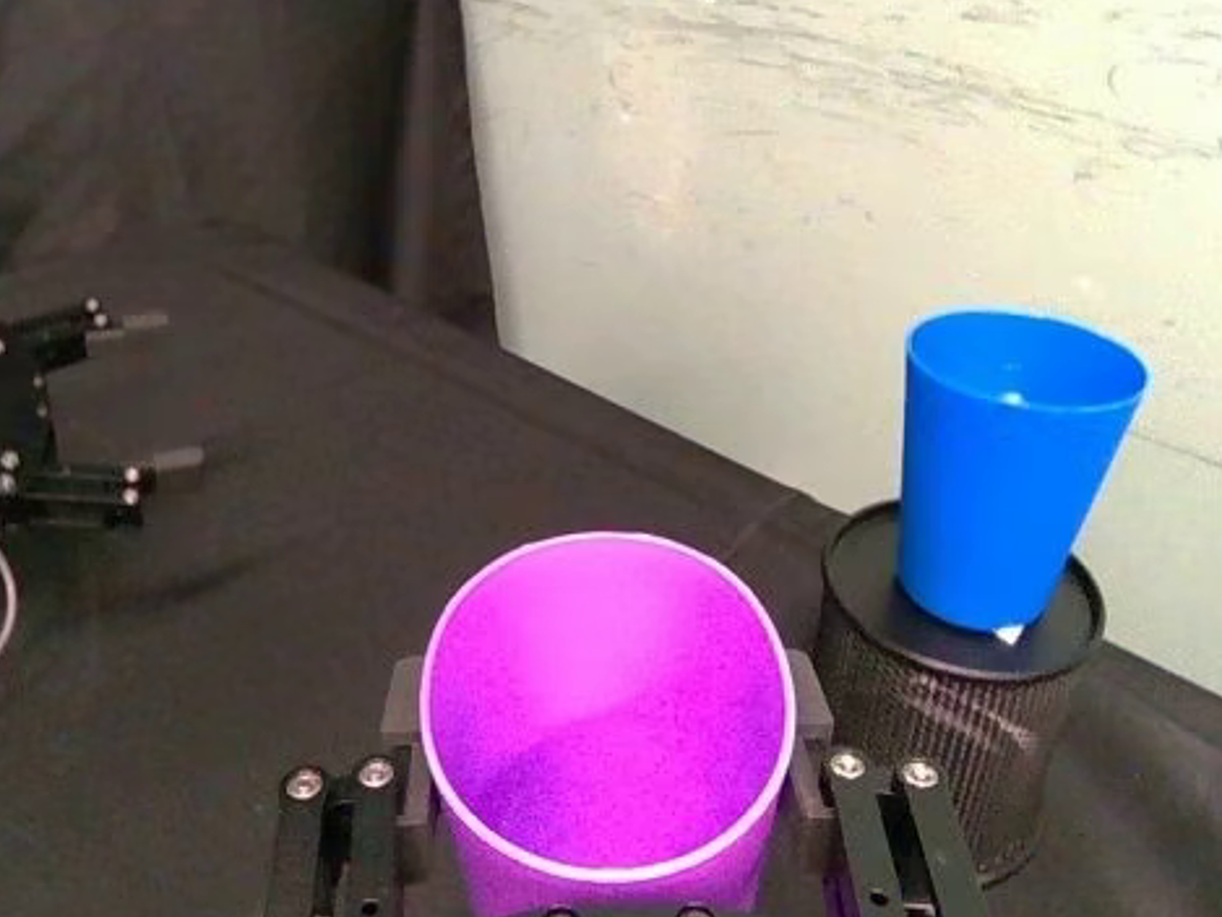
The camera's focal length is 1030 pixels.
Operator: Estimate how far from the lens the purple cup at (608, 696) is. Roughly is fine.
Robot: Around 17 centimeters.
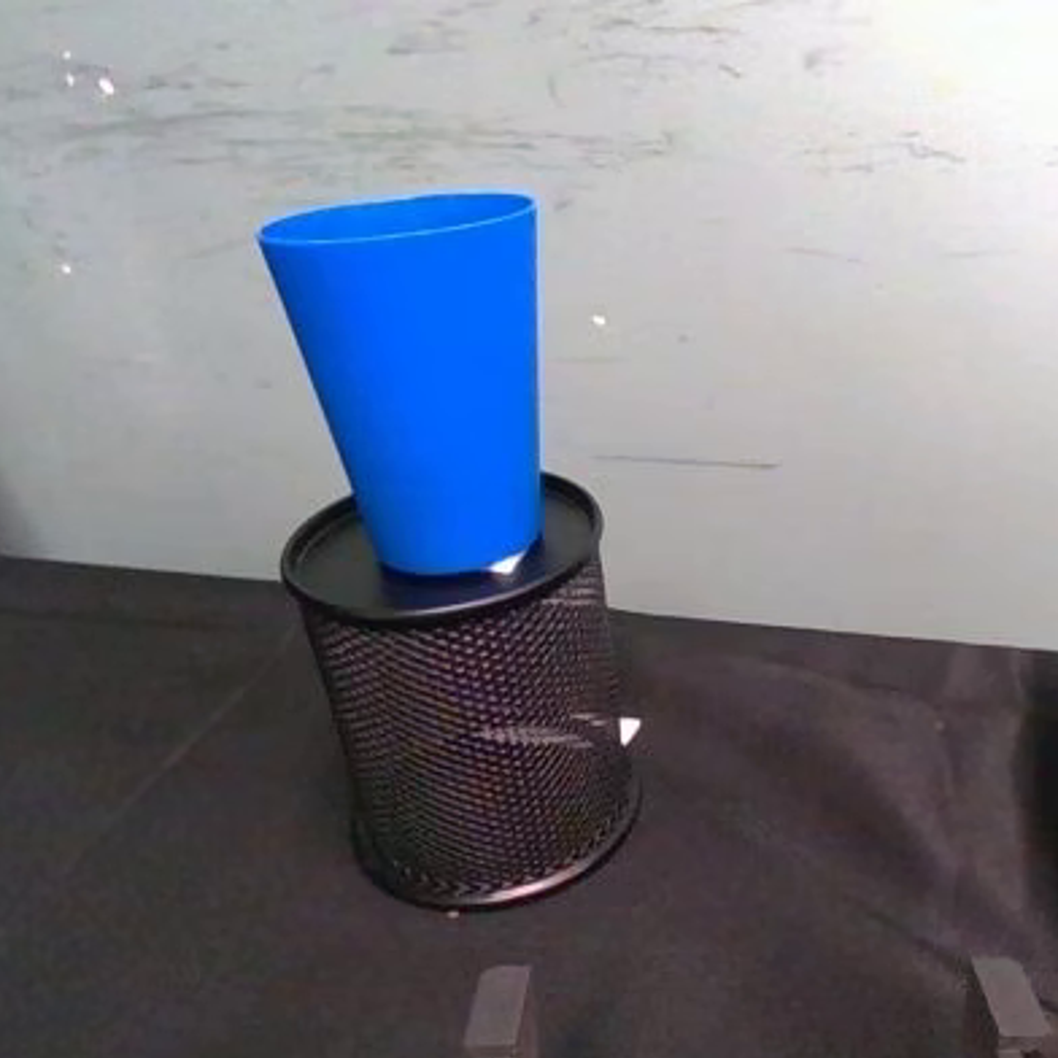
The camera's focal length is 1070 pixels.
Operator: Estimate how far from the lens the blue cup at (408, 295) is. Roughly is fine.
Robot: Around 22 centimeters.
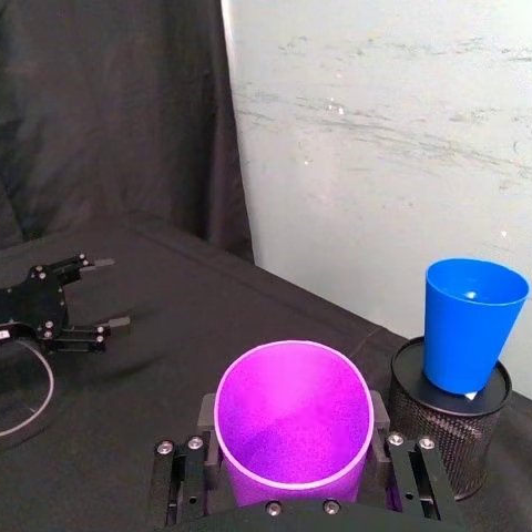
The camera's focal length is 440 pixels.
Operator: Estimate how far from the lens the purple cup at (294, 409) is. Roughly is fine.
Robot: Around 17 centimeters.
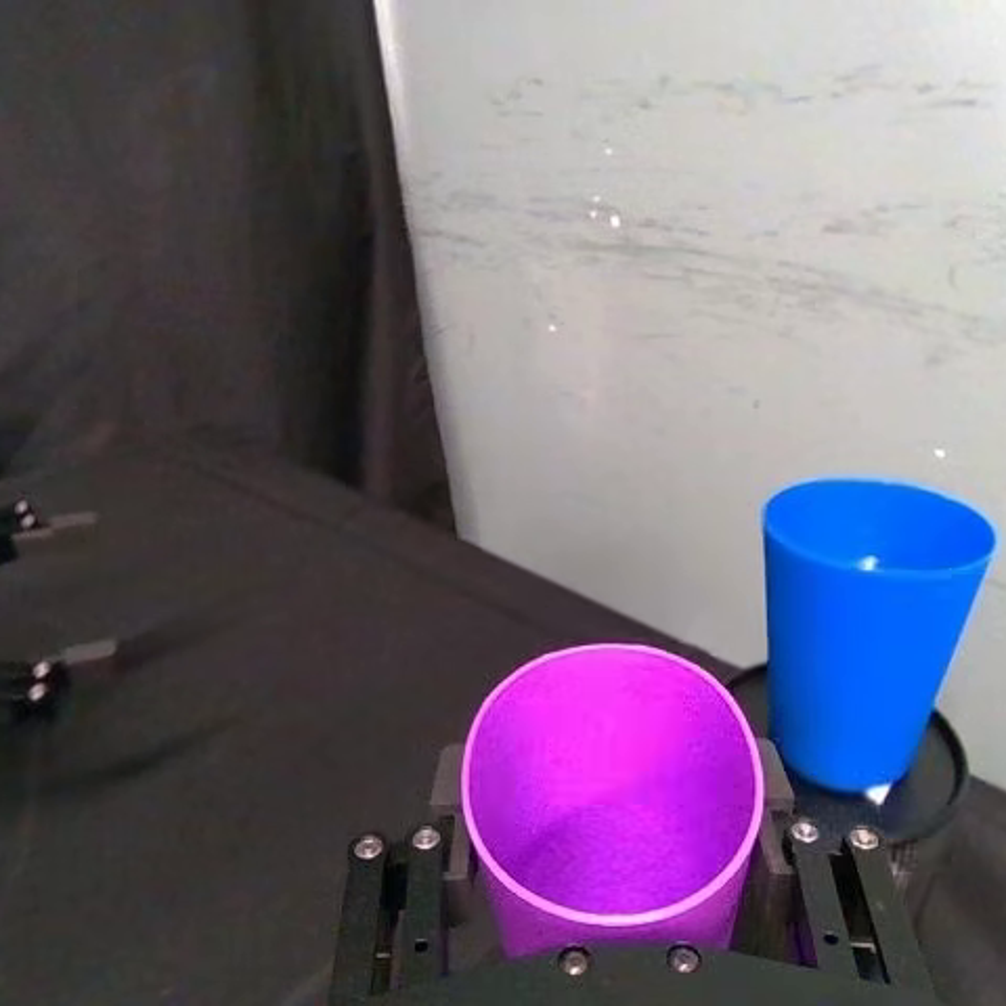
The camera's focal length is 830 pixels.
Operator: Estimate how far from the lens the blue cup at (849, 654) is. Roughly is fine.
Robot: Around 22 centimeters.
